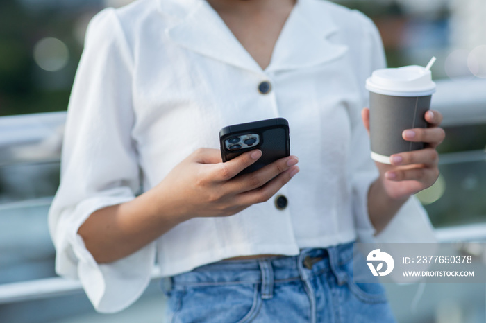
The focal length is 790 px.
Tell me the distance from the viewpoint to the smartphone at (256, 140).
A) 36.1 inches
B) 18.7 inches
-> A) 36.1 inches
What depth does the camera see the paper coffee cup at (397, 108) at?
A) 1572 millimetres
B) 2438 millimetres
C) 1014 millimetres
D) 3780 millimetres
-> C) 1014 millimetres
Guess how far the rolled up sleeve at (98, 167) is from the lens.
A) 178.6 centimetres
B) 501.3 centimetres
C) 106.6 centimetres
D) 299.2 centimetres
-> C) 106.6 centimetres
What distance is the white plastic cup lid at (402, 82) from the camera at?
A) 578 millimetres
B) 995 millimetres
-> B) 995 millimetres
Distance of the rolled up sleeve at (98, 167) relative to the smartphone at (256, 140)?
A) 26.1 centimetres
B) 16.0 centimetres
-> A) 26.1 centimetres
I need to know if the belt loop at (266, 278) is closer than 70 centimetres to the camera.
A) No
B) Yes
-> A) No
